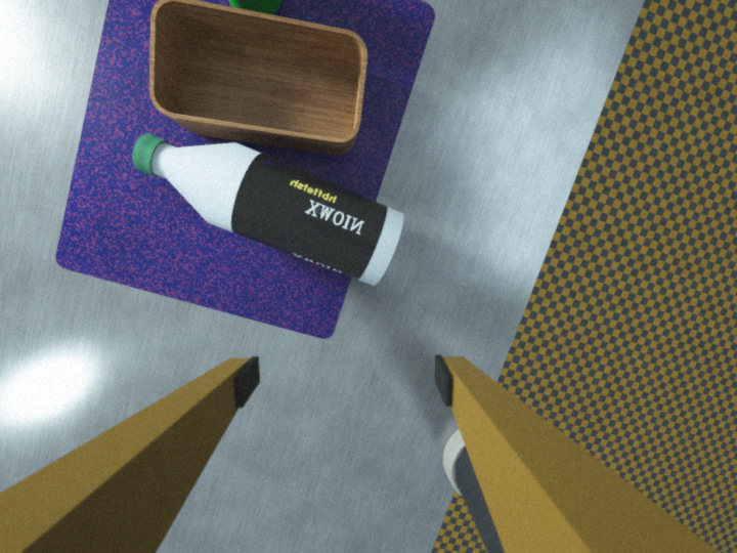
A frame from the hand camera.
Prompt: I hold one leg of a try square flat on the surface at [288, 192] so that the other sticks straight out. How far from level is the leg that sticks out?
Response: roughly 68 degrees

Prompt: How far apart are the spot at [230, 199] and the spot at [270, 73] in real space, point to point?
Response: roughly 13 cm

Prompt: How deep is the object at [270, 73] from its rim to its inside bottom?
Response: roughly 5 cm

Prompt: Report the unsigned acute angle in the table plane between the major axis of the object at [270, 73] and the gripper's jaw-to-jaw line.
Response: roughly 7 degrees

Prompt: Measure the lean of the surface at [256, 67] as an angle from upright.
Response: roughly 90 degrees

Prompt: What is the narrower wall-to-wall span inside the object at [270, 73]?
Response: roughly 8 cm

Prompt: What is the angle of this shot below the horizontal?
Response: roughly 79 degrees

